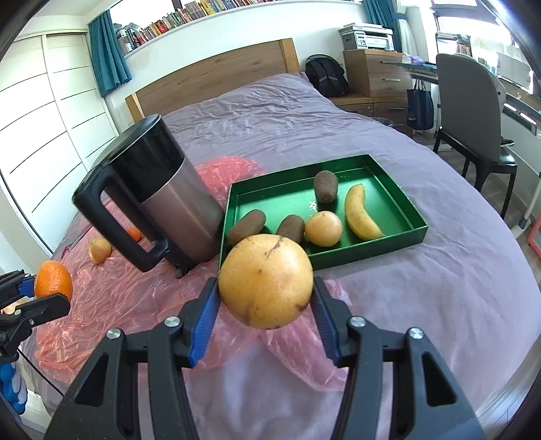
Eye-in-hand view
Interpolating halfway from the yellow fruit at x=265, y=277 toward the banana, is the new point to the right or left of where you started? right
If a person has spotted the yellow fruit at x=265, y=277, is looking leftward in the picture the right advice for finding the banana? no
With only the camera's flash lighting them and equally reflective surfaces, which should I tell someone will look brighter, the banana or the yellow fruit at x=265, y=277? the yellow fruit
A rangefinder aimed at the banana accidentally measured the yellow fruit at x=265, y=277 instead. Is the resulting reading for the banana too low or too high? too low
